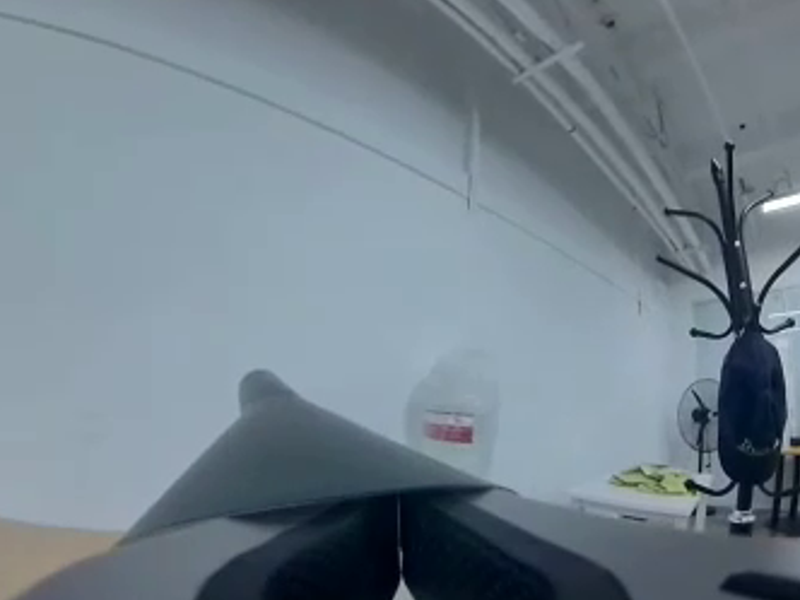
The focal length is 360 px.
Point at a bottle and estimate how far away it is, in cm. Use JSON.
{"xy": [449, 403], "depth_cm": 122.0}
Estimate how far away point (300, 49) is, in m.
1.313
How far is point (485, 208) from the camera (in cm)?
181.1
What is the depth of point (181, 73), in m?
1.020
